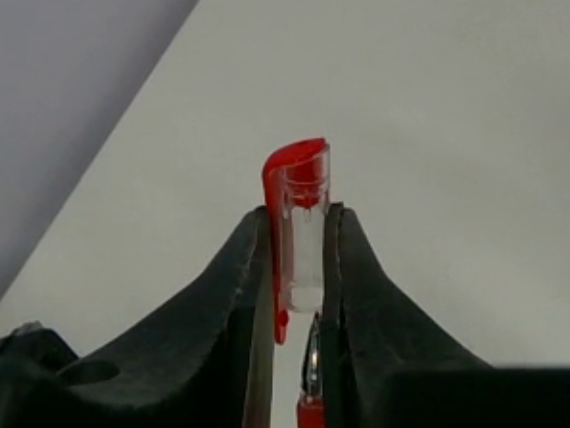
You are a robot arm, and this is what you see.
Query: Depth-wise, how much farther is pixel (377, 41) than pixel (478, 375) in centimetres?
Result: Estimated 46.9 cm.
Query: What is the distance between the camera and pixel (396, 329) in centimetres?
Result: Estimated at 9.0 cm.
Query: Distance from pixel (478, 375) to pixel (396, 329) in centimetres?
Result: About 5.6 cm apart.
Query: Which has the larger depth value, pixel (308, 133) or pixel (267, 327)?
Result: Farther: pixel (308, 133)
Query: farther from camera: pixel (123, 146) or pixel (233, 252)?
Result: Pixel (123, 146) is deeper.
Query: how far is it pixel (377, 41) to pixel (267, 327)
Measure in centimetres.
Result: 40.5 cm
